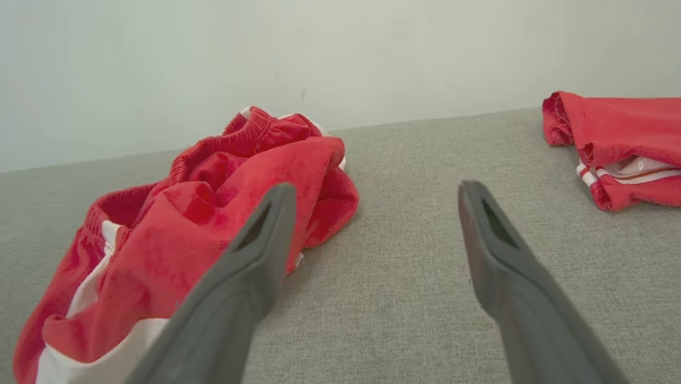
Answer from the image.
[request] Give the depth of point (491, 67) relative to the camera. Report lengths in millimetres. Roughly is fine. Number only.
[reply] 577
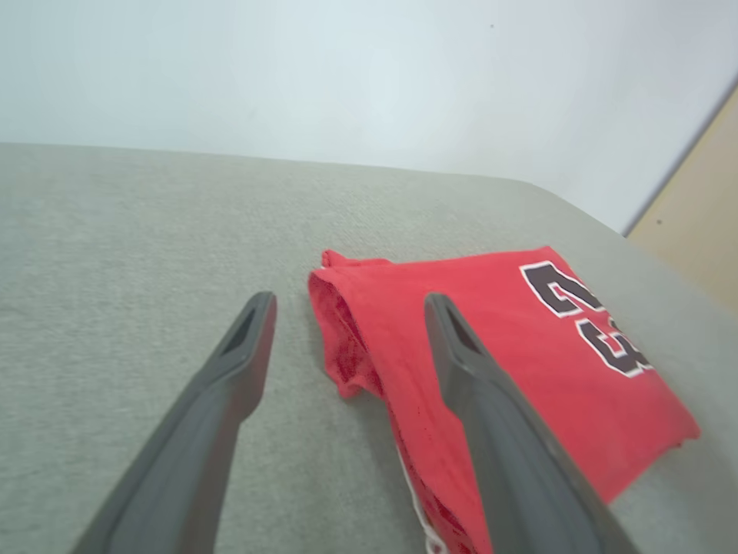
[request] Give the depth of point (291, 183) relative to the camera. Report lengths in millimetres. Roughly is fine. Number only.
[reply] 355
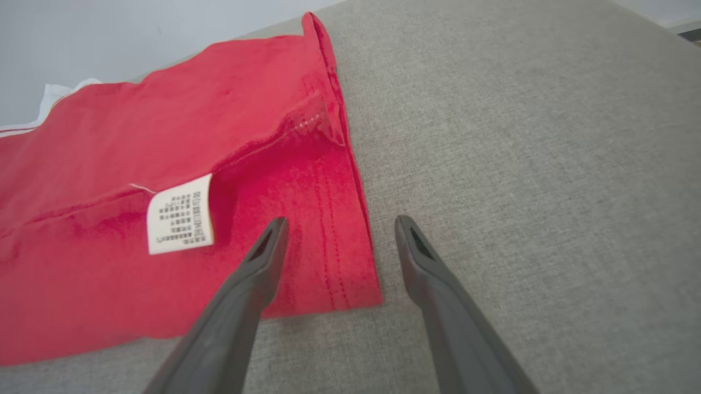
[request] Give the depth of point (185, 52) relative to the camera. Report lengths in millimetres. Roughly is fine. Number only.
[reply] 449
